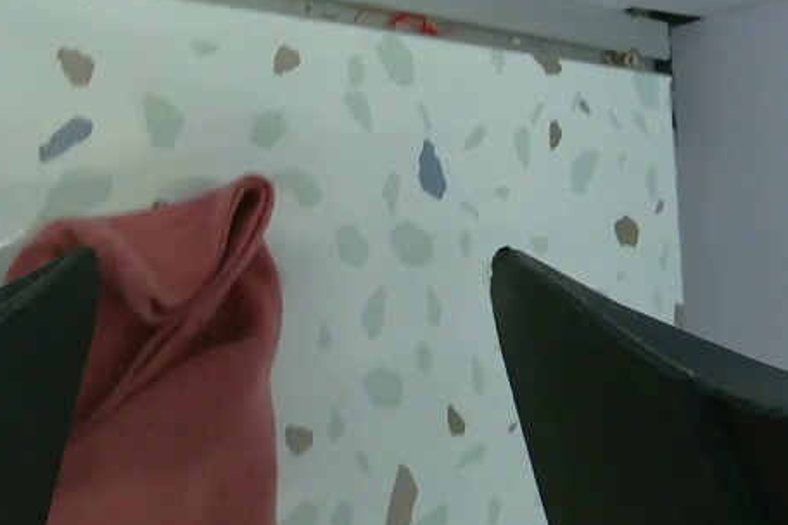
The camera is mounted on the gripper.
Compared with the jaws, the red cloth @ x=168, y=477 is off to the left.
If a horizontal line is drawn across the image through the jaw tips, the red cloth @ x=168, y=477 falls below it.
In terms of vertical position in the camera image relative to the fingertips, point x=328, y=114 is further up.
